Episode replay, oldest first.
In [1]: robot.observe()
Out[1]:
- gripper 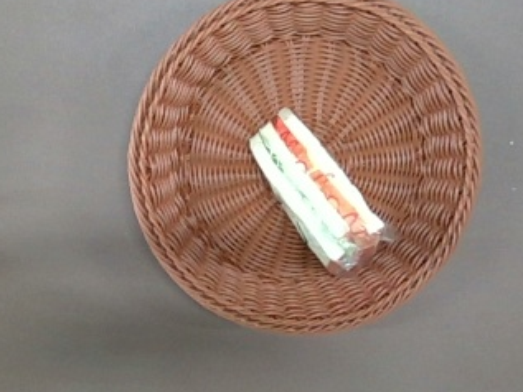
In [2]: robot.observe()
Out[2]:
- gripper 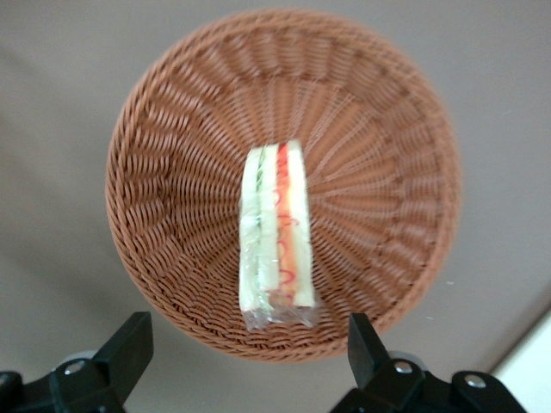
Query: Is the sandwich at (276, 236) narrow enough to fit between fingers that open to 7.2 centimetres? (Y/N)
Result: Y
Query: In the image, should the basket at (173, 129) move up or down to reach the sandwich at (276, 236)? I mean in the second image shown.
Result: down
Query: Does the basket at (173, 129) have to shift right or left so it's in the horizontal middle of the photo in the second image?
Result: right
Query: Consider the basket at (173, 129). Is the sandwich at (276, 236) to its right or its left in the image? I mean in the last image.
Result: right
